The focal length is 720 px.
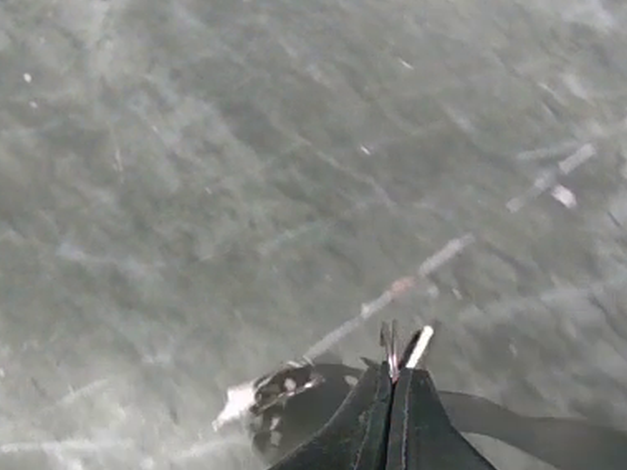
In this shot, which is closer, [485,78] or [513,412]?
[513,412]

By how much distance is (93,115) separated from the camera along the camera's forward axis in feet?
0.958

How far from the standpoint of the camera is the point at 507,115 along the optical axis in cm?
26.8

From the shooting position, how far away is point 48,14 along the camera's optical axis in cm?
30.1

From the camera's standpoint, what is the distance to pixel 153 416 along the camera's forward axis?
269 mm

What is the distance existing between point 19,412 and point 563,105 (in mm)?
232

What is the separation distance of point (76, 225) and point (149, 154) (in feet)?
0.124

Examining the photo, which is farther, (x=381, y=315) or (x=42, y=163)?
(x=42, y=163)

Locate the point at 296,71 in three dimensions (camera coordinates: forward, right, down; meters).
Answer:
(0.283, -0.005, -0.061)

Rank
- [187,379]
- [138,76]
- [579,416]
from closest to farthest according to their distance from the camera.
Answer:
[579,416] < [187,379] < [138,76]

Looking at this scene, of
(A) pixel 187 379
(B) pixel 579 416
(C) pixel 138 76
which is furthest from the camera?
(C) pixel 138 76

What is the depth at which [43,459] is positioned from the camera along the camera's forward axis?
0.896ft

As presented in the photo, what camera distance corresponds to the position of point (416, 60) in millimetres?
277

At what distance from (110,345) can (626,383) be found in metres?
0.190

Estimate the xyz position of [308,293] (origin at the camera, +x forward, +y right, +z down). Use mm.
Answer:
(268, -1, 22)

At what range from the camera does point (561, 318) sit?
0.252 meters

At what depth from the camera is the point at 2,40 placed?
30.2 cm

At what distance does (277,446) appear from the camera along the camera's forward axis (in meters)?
0.261

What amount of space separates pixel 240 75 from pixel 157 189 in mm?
53

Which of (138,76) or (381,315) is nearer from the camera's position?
(381,315)

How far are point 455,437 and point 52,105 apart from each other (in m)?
0.241

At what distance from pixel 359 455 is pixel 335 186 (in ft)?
0.613

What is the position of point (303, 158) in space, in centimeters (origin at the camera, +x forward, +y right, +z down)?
(27.7, -0.2, -2.8)
